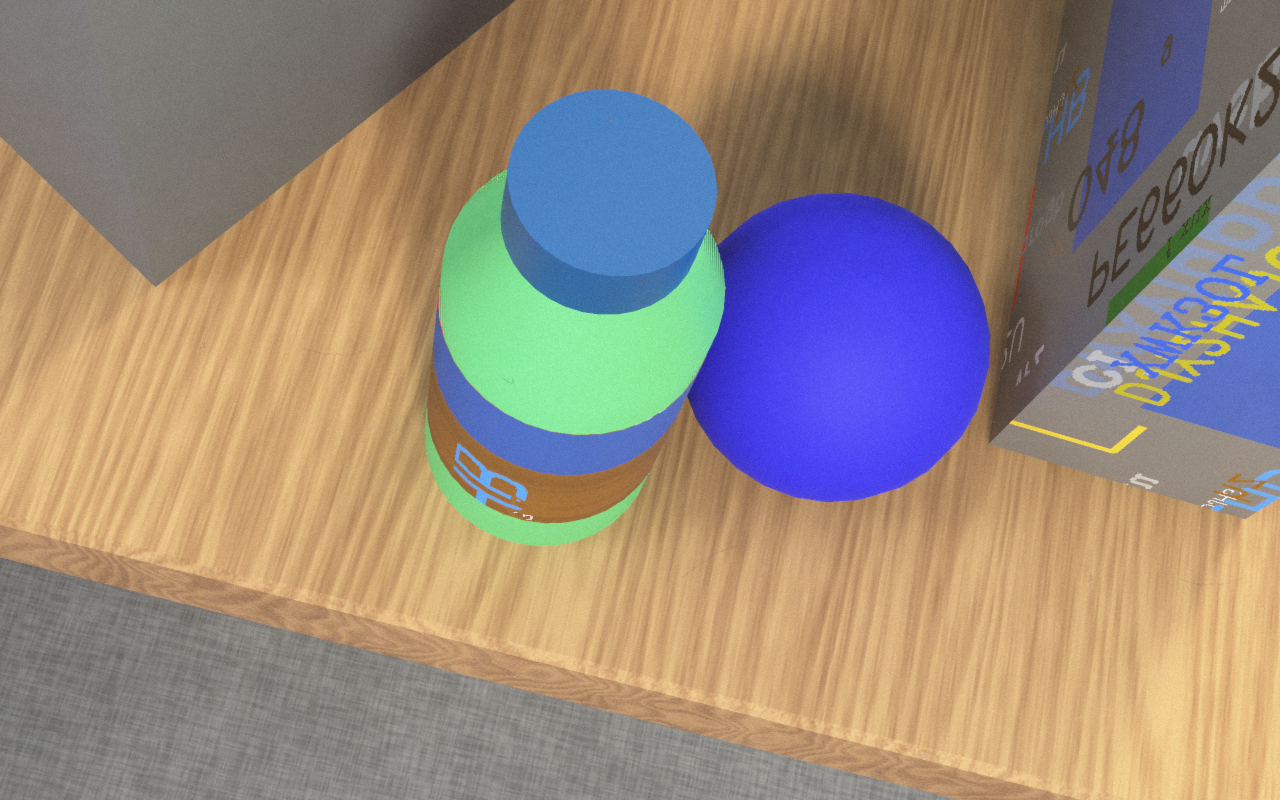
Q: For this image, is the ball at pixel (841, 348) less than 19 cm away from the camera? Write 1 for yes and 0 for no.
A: 0
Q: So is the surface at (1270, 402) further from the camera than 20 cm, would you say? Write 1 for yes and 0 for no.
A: 1
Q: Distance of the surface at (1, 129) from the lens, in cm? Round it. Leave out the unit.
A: 34
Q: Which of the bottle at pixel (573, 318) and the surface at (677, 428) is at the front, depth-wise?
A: bottle at pixel (573, 318)
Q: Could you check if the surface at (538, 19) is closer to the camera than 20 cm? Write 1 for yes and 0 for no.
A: 0
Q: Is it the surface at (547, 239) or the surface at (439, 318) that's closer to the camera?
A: surface at (547, 239)
